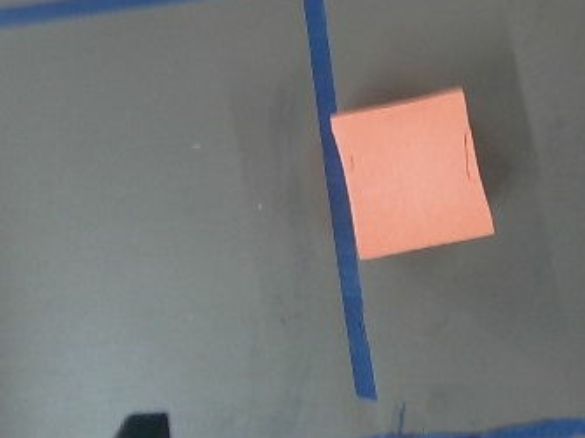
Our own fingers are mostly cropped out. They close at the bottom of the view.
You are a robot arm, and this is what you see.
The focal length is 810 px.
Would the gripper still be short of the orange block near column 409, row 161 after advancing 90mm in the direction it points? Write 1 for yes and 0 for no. 1
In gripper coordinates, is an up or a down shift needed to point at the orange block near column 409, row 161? up
